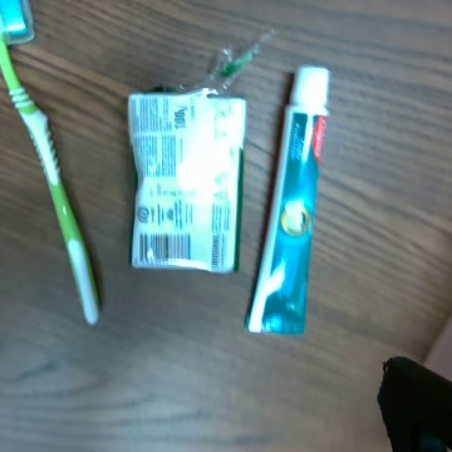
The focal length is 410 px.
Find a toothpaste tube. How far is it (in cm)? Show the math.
Position in the image: (276, 315)
Edge pixels: (275, 332), (304, 67)
Span in the image = √((304 - 275)² + (332 - 67)²) = 267 px
Real span ≈ 14.1 cm
Distance = focal length × real span / span in the image = 410 × 14.1 / 267 = 21.7 cm
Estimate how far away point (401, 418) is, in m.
0.09
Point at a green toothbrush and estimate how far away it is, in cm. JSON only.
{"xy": [34, 117], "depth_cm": 20.5}
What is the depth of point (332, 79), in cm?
21.7
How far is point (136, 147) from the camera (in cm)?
19.4
